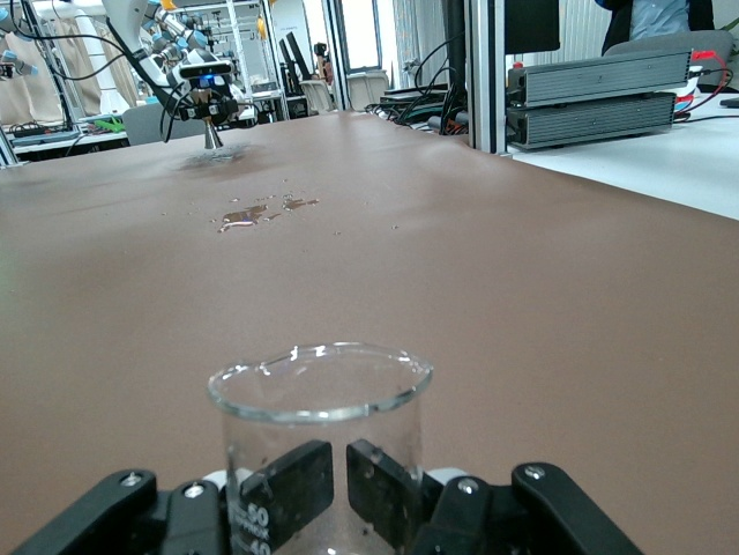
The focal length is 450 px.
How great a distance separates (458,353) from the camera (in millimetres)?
243

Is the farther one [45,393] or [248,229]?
[248,229]

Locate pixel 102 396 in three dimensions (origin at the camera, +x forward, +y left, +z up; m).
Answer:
(0.248, 0.151, -0.065)

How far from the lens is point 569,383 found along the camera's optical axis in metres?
0.210

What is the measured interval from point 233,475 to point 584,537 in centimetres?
7.4

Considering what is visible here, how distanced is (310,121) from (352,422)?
4.995ft

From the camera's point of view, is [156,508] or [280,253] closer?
[156,508]

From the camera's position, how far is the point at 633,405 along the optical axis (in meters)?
0.192

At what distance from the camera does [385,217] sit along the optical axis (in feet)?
1.532

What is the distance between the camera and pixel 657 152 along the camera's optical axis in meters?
0.615

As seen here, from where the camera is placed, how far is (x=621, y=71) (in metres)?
0.672

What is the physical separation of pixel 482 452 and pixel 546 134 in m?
0.651

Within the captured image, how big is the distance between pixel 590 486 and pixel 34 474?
236 millimetres

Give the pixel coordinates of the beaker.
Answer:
(320, 422)

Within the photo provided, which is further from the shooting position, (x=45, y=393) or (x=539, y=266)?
(x=539, y=266)

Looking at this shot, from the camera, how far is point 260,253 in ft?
1.382

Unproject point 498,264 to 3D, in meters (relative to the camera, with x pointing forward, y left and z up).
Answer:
(0.335, -0.094, 0.011)

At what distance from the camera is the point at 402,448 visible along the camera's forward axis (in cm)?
12.5
